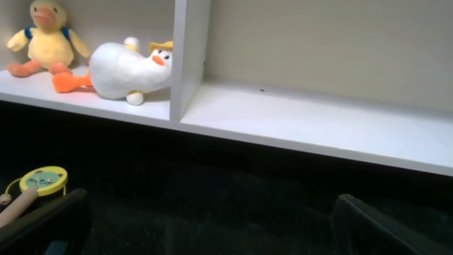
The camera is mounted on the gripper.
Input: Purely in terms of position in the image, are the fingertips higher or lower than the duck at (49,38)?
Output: Lower.
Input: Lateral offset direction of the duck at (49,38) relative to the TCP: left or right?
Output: Left.
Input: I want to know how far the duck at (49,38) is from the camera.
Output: Approx. 400 mm.
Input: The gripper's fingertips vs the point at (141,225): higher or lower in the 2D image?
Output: Higher.
